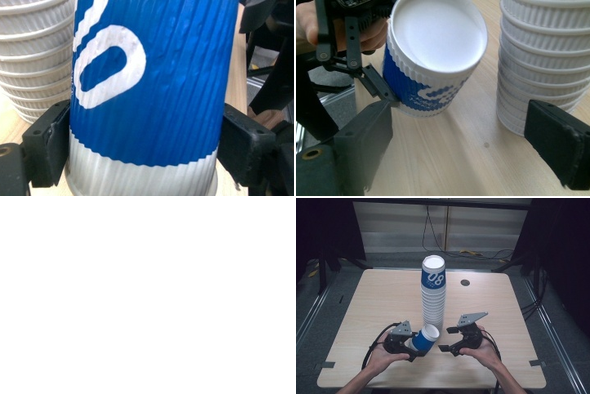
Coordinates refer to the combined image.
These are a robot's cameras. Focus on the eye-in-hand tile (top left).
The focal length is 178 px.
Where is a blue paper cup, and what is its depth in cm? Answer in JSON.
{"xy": [149, 82], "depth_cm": 5.1}
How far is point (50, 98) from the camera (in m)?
0.14
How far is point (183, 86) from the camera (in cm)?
5.2
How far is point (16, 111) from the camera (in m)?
0.18
